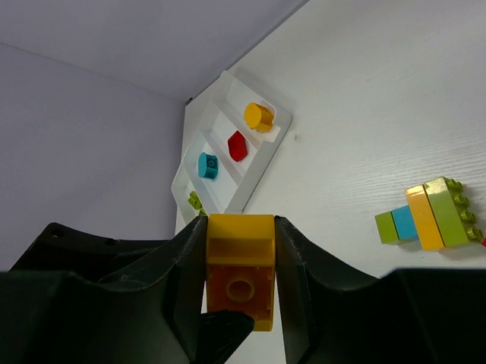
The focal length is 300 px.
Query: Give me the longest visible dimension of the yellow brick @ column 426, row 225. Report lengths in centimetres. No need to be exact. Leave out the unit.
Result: 6
